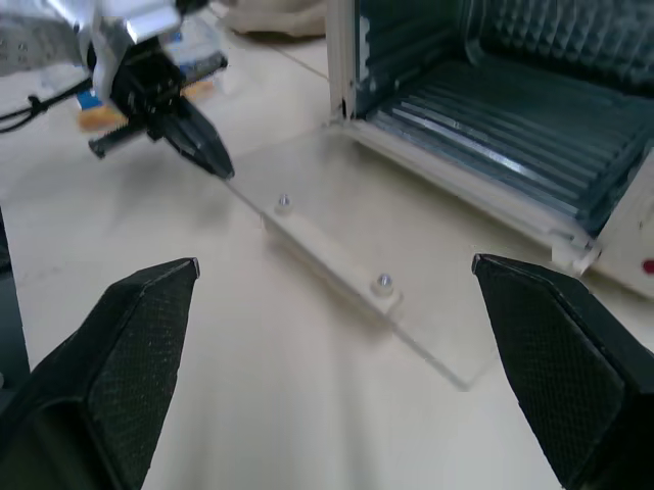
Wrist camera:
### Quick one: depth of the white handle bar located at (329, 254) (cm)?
About 27.3 cm from the camera.

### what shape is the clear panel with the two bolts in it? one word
rectangular

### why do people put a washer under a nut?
to spread the load

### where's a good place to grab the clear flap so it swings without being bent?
by the white bar bolted to it

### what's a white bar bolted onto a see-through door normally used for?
pulling the door open or shut

